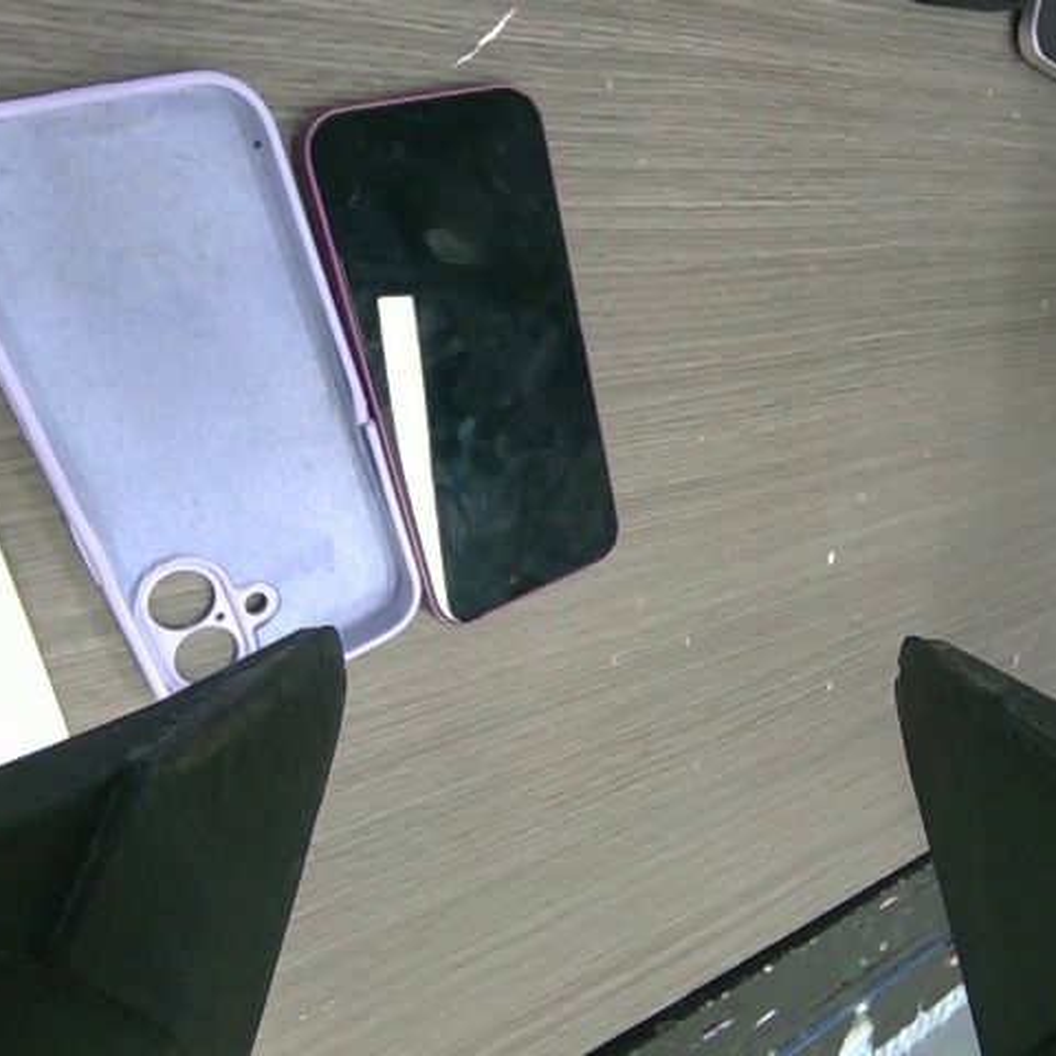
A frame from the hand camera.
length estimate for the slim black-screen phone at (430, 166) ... 14.4 centimeters.
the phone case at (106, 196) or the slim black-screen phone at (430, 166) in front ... The phone case.
